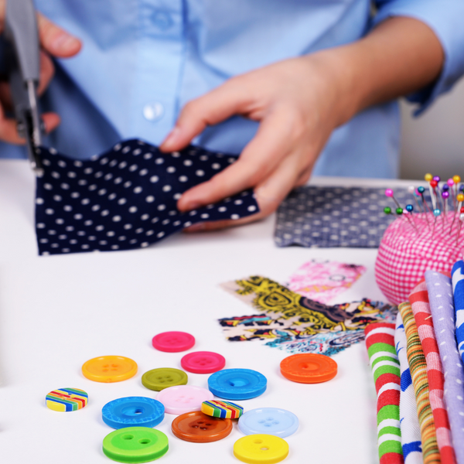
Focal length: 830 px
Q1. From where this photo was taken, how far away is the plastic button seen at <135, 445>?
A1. 0.364 metres

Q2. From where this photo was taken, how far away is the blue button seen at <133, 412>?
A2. 0.385 metres

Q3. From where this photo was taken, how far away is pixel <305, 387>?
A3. 0.412 metres

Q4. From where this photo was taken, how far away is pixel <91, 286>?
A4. 0.520 metres

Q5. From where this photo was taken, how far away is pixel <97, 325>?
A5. 0.467 metres

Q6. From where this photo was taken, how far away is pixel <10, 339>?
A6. 0.450 metres

